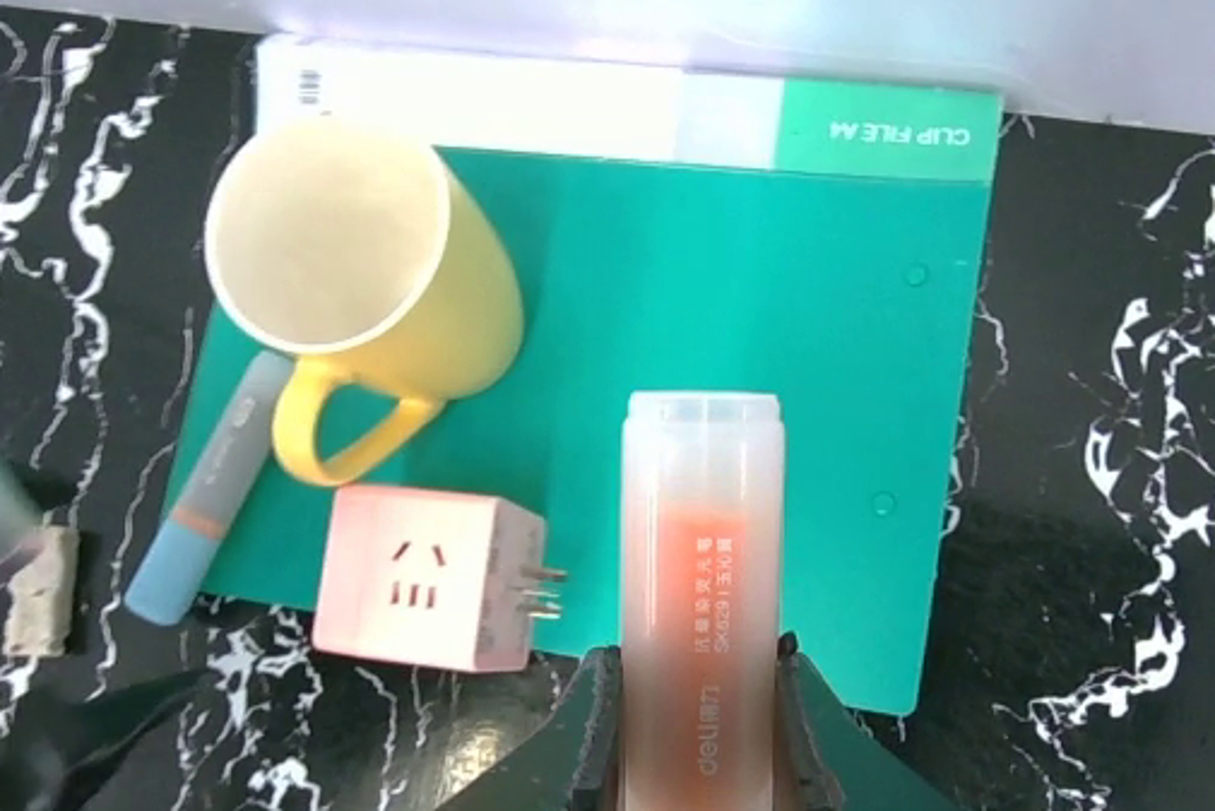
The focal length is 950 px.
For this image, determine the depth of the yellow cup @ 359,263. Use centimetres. Maybe 34.6 cm.
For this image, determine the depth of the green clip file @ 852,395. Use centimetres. Maybe 35.3 cm.
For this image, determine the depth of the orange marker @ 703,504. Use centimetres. Maybe 13.5 cm.
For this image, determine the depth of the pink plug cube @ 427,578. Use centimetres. Maybe 31.7 cm.
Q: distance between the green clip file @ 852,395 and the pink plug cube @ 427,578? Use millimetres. It comes to 167 mm.
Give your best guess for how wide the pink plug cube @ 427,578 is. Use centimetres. I'd estimate 7.7 cm.
